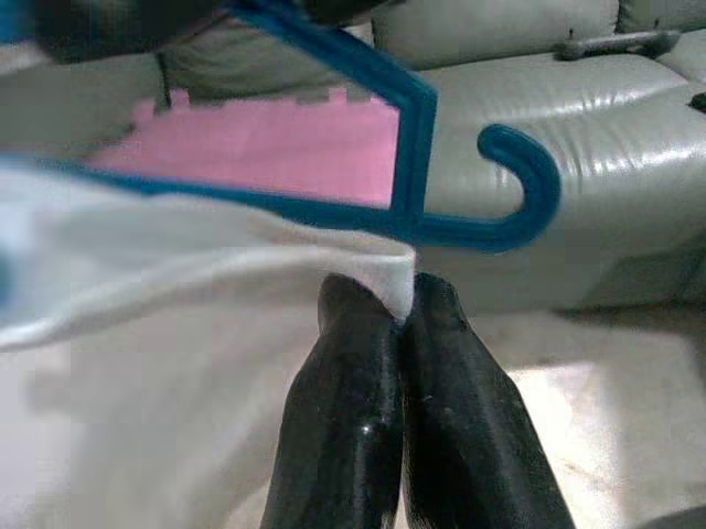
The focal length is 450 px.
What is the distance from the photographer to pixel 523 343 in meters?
0.912

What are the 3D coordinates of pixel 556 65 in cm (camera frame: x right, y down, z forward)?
(40.5, -40.4, 90.0)

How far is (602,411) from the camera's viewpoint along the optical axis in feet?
2.693

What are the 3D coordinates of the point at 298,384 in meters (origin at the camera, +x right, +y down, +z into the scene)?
(-0.008, 0.017, 0.065)

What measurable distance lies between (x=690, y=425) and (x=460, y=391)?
95.9 cm

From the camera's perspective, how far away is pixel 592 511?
72.8 cm

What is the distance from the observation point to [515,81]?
88.1cm

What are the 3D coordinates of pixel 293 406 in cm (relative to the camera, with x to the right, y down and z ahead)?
(-0.9, 2.0, 6.3)

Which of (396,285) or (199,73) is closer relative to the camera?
(396,285)

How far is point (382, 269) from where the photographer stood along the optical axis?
0.077 m

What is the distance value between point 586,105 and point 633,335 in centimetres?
46.2

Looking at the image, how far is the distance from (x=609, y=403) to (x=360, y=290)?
3.015 feet

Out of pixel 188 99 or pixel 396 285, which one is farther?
pixel 188 99

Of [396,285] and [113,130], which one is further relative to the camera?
[113,130]

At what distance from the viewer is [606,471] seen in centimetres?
76.4

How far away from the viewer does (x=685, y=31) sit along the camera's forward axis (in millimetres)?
954

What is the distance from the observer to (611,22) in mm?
949

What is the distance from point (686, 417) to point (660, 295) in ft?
0.747

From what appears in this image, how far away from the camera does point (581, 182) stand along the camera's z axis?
2.227 ft

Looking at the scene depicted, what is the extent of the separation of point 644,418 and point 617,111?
545 mm

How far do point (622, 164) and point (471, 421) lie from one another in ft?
2.488
